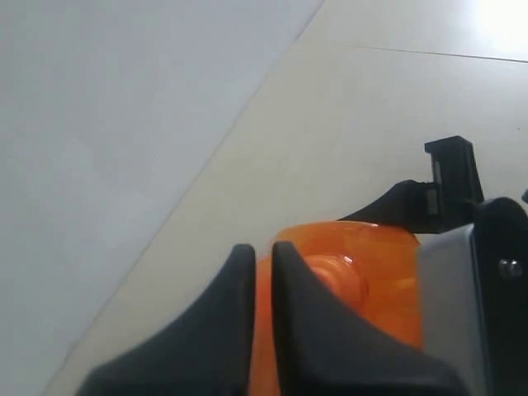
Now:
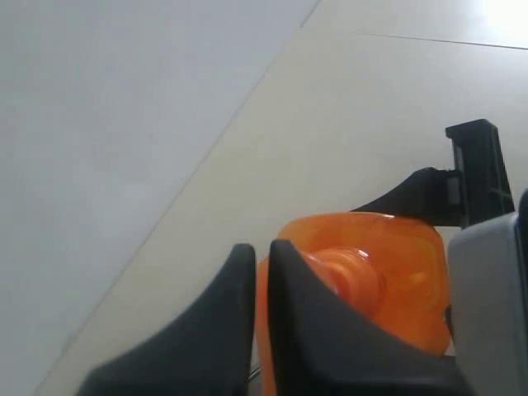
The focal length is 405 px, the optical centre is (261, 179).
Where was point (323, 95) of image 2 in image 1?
[319, 105]
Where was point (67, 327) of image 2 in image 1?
[73, 330]
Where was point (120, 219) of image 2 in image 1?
[123, 226]
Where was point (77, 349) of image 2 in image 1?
[82, 351]
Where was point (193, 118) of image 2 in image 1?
[194, 128]
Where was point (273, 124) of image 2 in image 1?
[271, 133]
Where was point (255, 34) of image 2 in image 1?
[253, 46]
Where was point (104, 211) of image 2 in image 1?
[108, 219]
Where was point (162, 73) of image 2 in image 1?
[165, 86]
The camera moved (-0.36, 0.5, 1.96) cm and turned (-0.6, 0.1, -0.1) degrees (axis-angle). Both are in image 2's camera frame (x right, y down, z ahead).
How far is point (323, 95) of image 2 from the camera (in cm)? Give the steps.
In image 1: (319, 105)
Lens distortion: small
With the camera's turn undone = (319, 105) rotated by (0.6, -0.1, 0.1) degrees = (319, 101)
Shift in y = 101 - 95 = 6 px, too small to triangulate
Depth ≈ 58.7 cm
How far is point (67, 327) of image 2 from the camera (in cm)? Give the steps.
In image 1: (73, 330)
Lens distortion: small
With the camera's turn undone = (73, 330) rotated by (0.6, -0.1, 0.1) degrees = (73, 325)
Shift in x = 73 - 67 = 6 px, too small to triangulate
Depth ≈ 42.2 cm
